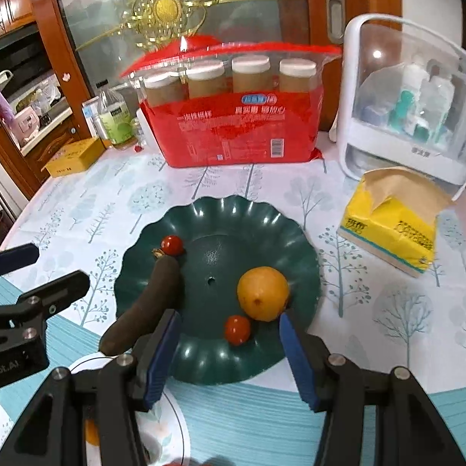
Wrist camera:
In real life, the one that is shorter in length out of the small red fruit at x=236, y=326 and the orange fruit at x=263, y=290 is the small red fruit.
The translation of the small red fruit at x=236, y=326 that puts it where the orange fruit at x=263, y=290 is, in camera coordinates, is 2.5 centimeters to the right, 3.7 centimeters up and 0.7 centimeters back.
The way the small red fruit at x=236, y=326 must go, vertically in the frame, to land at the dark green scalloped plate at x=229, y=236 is up.
